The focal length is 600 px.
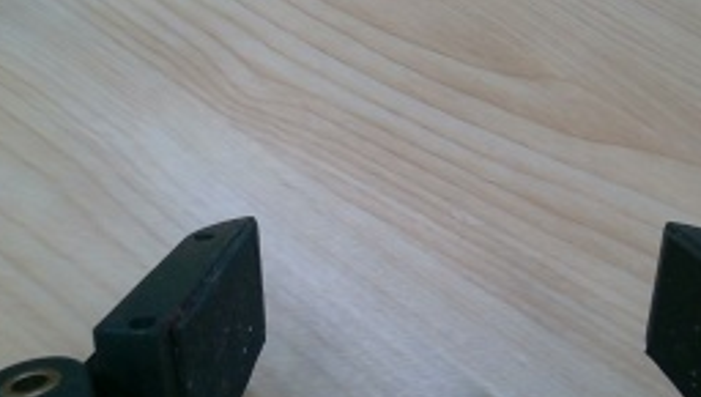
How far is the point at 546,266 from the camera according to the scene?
0.456 feet

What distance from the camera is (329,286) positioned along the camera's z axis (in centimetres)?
12.6

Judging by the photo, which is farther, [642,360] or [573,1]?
[573,1]

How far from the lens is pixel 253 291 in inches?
3.70

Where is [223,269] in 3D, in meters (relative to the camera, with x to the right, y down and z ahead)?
(-0.017, 0.010, 0.080)

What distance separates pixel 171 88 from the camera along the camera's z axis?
0.152m

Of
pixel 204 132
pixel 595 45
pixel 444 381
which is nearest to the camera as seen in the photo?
pixel 444 381

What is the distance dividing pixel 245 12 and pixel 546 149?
0.093m

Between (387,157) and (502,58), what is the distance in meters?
0.059

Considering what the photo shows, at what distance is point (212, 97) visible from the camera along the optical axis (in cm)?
15.3

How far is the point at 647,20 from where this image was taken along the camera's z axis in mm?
212

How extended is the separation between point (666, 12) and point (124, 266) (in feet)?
0.683

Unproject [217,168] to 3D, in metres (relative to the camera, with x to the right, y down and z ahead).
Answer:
(-0.030, -0.007, 0.140)

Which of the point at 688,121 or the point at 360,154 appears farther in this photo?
the point at 688,121

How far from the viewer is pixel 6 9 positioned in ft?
0.521

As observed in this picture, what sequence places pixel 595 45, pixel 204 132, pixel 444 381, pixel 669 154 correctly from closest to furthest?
pixel 444 381
pixel 204 132
pixel 669 154
pixel 595 45

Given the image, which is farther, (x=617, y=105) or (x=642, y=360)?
(x=617, y=105)

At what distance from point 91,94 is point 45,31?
2.4cm

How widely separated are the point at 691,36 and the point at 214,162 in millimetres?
179

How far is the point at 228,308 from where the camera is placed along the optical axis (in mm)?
82

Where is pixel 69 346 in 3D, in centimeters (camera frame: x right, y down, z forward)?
(-5.0, 2.7, 11.1)

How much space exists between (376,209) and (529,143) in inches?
2.06

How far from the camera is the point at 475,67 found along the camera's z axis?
0.178 m
